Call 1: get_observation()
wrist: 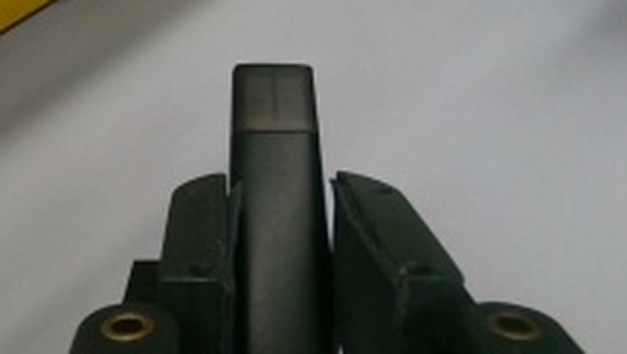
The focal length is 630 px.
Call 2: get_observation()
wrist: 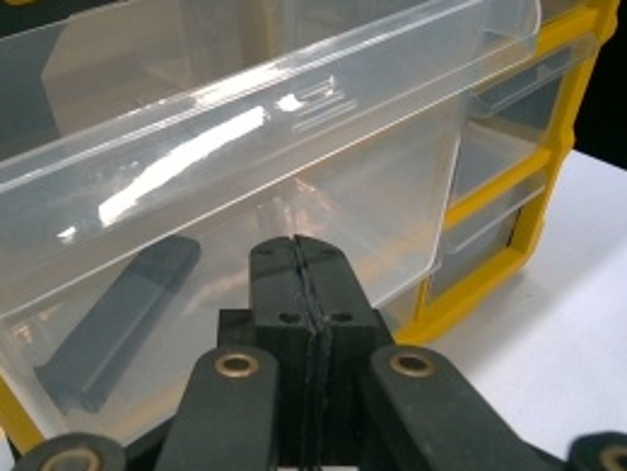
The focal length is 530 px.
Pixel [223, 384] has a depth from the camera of 69 mm.
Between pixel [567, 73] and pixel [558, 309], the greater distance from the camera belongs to pixel [558, 309].
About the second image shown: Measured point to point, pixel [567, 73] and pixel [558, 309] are 183 mm apart.
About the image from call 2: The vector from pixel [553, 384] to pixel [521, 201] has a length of 130 mm.
